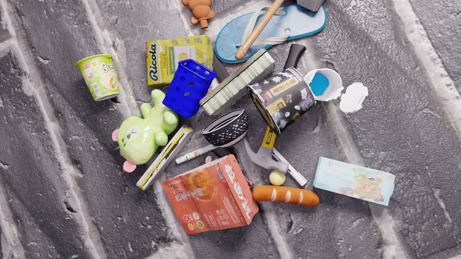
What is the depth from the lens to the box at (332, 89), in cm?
76.0
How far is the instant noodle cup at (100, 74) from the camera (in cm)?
90.6
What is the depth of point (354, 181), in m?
0.766
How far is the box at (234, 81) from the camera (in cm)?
81.7
